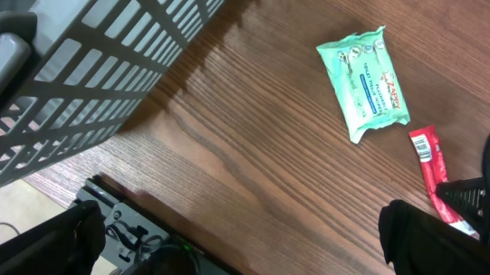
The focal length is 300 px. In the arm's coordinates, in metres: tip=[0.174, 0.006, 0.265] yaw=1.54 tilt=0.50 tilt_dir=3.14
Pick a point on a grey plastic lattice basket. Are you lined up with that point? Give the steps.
Grey plastic lattice basket: pixel (120, 4)
Going straight down, the gripper lands at: (249, 148)
Error right in the image ≈ -0.067 m
Error up in the image ≈ 0.093 m
Image right, in the arm's axes = (cos(yaw), sin(yaw)) = (cos(1.54), sin(1.54)) = (0.031, 1.000)
Image up, in the arm's axes = (-sin(yaw), cos(yaw)) = (-1.000, 0.031)
Move = error right * image right + error up * image up = -0.067 * (0.031, 1.000) + 0.093 * (-1.000, 0.031) = (-0.095, -0.064) m
Target = tip + move = (0.174, 0.006) + (-0.095, -0.064) = (0.079, -0.058) m
Distance to move = sqrt((-0.095)^2 + (-0.064)^2) = 0.115 m
Lined up (within 0.02 m)? 0.115 >= 0.02, so no
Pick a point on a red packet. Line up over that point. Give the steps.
Red packet: pixel (423, 136)
Going straight down, the gripper lands at: (249, 148)
Error right in the image ≈ 0.215 m
Error up in the image ≈ 0.017 m
Image right, in the arm's axes = (cos(yaw), sin(yaw)) = (cos(1.54), sin(1.54)) = (0.031, 1.000)
Image up, in the arm's axes = (-sin(yaw), cos(yaw)) = (-1.000, 0.031)
Move = error right * image right + error up * image up = 0.215 * (0.031, 1.000) + 0.017 * (-1.000, 0.031) = (-0.010, 0.216) m
Target = tip + move = (0.174, 0.006) + (-0.010, 0.216) = (0.164, 0.222) m
Distance to move = sqrt((-0.010)^2 + 0.216^2) = 0.216 m
Lined up already (within 0.02 m)? 0.216 >= 0.02, so no
